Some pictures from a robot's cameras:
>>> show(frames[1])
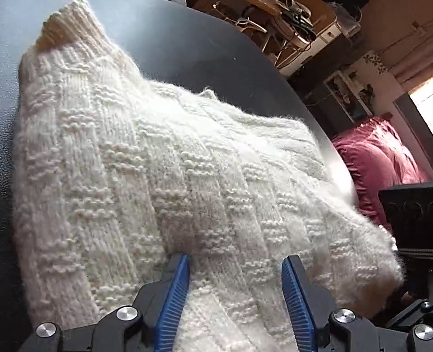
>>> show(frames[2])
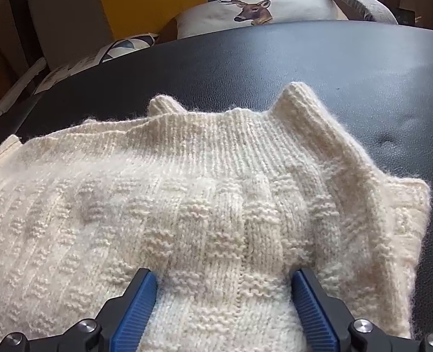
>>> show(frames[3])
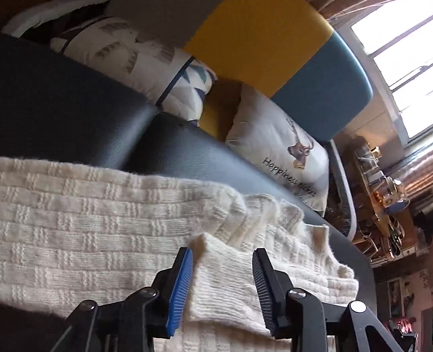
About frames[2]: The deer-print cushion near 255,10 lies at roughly 65 cm from the camera.
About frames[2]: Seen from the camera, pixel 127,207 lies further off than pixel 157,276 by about 3 cm.
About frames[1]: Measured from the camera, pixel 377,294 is 16 cm away.
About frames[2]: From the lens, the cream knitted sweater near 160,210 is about 13 cm away.
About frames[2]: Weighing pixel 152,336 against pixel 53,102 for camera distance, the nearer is pixel 152,336.
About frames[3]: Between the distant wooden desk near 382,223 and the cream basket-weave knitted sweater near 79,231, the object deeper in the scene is the distant wooden desk.
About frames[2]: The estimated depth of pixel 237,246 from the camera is 11 cm.
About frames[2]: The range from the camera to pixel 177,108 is 21 cm.
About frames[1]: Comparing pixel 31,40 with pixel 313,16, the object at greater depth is pixel 313,16.
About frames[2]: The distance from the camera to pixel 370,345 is 5 cm.
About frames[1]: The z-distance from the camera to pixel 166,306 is 9 cm.
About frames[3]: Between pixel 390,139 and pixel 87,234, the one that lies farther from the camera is pixel 390,139.
